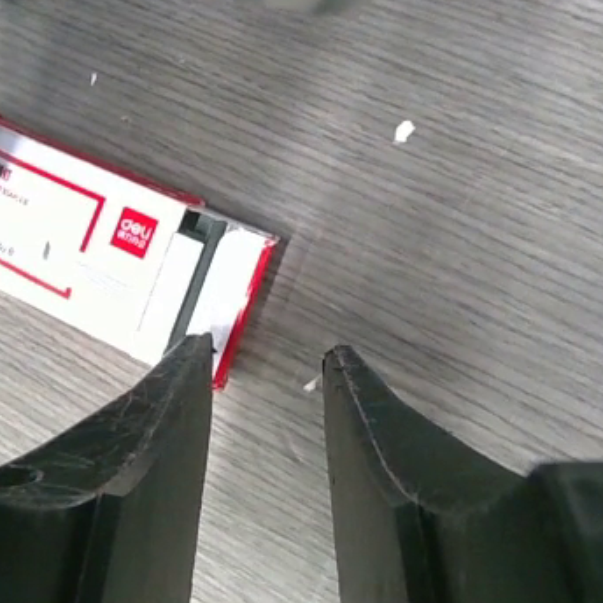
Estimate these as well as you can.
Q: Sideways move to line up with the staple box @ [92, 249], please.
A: 0.042 m to the left
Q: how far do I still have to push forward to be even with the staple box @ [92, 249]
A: 0.028 m
